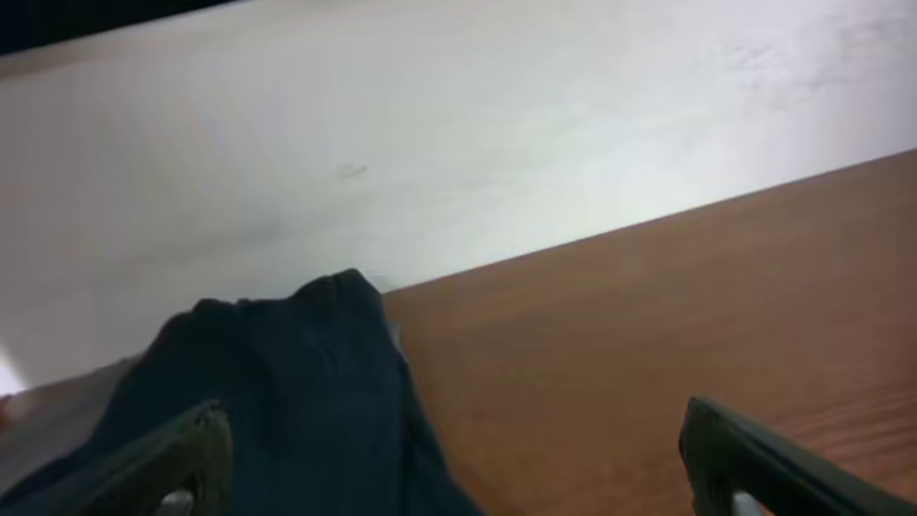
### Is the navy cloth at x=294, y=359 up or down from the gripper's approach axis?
Down.

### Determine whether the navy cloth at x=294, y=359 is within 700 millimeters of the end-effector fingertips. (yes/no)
Yes.

